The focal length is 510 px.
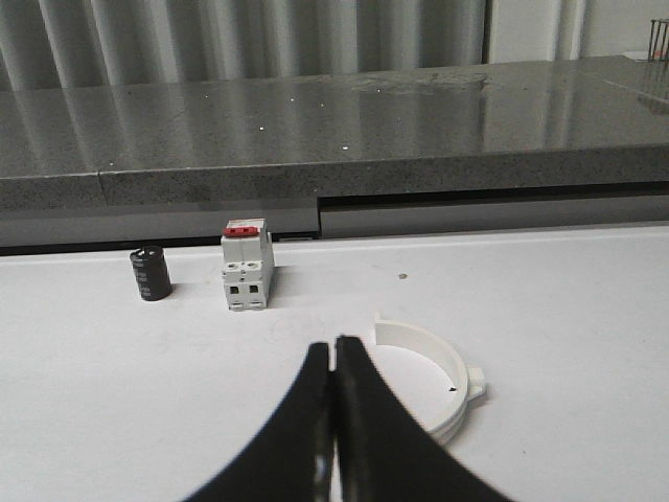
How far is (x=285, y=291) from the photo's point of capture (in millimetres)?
501

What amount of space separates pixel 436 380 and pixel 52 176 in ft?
1.455

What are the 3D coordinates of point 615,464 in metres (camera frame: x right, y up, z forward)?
(0.167, -0.133, 0.304)

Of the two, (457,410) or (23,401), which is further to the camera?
(23,401)

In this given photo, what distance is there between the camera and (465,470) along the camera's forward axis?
66 mm

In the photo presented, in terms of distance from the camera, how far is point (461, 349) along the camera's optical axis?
407 millimetres

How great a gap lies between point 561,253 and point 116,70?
954 mm

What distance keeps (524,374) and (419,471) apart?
1.126 ft

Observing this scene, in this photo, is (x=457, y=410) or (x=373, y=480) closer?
(x=373, y=480)

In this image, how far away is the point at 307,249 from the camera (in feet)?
1.894

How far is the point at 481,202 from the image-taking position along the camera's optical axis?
22.59 inches

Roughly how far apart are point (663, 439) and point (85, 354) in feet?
1.397

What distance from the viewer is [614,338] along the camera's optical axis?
1.337 ft

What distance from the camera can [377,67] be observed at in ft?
3.577

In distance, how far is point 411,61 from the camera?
1.049 m

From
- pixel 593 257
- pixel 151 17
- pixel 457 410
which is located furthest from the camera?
pixel 151 17

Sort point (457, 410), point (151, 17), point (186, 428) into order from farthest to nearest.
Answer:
point (151, 17) > point (186, 428) > point (457, 410)

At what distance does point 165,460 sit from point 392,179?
343 millimetres

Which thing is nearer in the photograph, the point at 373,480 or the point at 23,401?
the point at 373,480

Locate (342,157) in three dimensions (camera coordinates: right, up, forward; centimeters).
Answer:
(1.2, 8.8, 55.5)

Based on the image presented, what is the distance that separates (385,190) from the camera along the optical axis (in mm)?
551

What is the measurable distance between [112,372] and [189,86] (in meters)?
0.762

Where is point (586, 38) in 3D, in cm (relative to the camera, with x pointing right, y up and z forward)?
(52.0, 40.8, 105.6)
